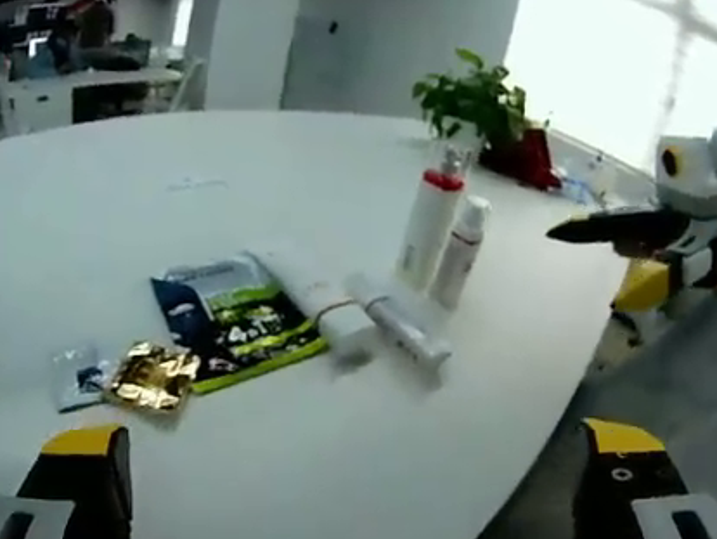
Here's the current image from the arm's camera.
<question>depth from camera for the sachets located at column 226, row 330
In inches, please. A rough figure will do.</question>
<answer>Roughly 12in</answer>
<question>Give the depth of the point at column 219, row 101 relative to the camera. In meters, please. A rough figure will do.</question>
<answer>Roughly 2.58m</answer>
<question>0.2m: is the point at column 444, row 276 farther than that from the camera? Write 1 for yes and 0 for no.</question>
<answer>1</answer>
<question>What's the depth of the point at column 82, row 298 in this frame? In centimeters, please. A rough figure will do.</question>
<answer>Roughly 28cm</answer>
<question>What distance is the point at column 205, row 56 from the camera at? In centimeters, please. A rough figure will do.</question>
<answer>Roughly 234cm</answer>
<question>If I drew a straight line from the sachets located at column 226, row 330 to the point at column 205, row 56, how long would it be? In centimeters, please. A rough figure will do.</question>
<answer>Roughly 288cm</answer>
